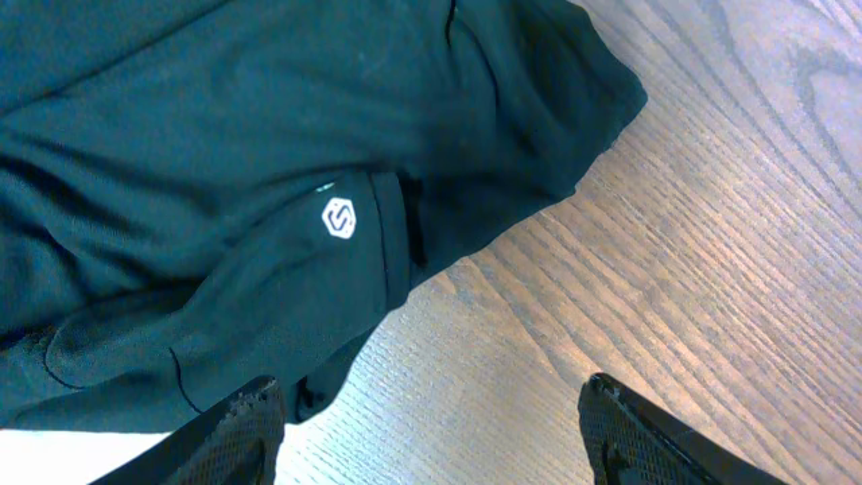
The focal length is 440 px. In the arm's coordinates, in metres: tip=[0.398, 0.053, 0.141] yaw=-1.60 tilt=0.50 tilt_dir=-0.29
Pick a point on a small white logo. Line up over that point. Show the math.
Small white logo: at (340, 216)
Spot straight below the gripper: (395, 315)
Error right in the picture ≈ -0.028 m
Error up in the picture ≈ 0.049 m
Picture right, in the arm's axes = (cos(yaw), sin(yaw)) = (cos(-1.60), sin(-1.60)) = (-0.029, -1.000)
Picture up, in the arm's axes = (-sin(yaw), cos(yaw)) = (1.000, -0.029)
Move = error right × picture right + error up × picture up = -0.028 × (-0.029, -1.000) + 0.049 × (1.000, -0.029) = (0.050, 0.027) m
Target = tip + move = (0.398, 0.053) + (0.050, 0.027) = (0.448, 0.080) m
Distance to move = √(0.050² + 0.027²) = 0.057 m
Lined up before the move (within 0.02 m)? 0.057 ≥ 0.02, so no
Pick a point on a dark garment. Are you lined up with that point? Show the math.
Dark garment: at (208, 116)
Spot straight below the gripper: (395, 315)
Error right in the picture ≈ -0.100 m
Error up in the picture ≈ 0.102 m
Picture right, in the arm's axes = (cos(yaw), sin(yaw)) = (cos(-1.60), sin(-1.60)) = (-0.029, -1.000)
Picture up, in the arm's axes = (-sin(yaw), cos(yaw)) = (1.000, -0.029)
Move = error right × picture right + error up × picture up = -0.100 × (-0.029, -1.000) + 0.102 × (1.000, -0.029) = (0.105, 0.097) m
Target = tip + move = (0.398, 0.053) + (0.105, 0.097) = (0.503, 0.150) m
Distance to move = √(0.105² + 0.097²) = 0.143 m
Lined up (within 0.02 m)? 0.143 ≥ 0.02, so no
